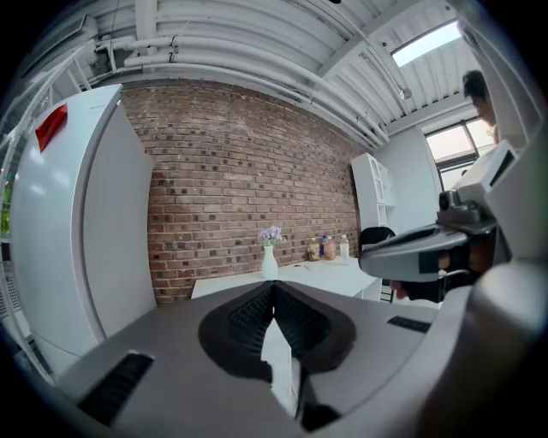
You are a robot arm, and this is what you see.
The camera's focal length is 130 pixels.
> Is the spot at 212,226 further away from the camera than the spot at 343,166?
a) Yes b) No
b)
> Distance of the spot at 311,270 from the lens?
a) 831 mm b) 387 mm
a)
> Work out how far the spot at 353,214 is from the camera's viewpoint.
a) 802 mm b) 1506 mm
b)
